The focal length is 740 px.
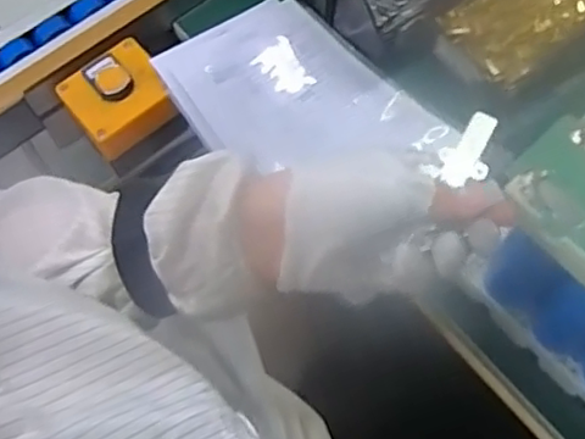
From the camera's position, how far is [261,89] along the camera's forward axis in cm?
61.2

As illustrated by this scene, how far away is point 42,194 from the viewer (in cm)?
41.9

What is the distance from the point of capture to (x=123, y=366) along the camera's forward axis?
33.7cm

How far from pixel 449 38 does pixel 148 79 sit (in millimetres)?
248

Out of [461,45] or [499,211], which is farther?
[461,45]

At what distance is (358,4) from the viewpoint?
0.607 m

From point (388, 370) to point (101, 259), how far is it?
1.588ft

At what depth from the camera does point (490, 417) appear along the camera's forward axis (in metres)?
0.776

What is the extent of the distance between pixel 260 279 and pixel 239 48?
11.10 inches

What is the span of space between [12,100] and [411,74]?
1.085 ft

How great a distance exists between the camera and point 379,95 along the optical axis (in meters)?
0.621

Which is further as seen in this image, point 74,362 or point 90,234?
point 90,234

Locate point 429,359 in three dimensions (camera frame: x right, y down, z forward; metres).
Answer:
(0.143, 0.144, 0.811)

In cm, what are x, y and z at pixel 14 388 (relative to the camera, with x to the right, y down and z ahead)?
(-11.2, 6.7, 30.0)

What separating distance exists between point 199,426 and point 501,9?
43.7 cm

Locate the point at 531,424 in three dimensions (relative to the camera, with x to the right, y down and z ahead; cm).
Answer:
(16.4, 13.9, 54.1)

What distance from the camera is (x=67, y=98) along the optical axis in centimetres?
58.1

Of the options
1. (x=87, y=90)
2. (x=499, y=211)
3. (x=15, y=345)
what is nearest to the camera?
(x=15, y=345)

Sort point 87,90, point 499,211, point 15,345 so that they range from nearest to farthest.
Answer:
1. point 15,345
2. point 499,211
3. point 87,90

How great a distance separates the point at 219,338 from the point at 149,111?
18.2 cm

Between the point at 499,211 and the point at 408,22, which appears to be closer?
the point at 499,211

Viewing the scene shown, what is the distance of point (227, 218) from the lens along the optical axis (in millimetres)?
390

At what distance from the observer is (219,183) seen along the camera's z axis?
0.384 metres
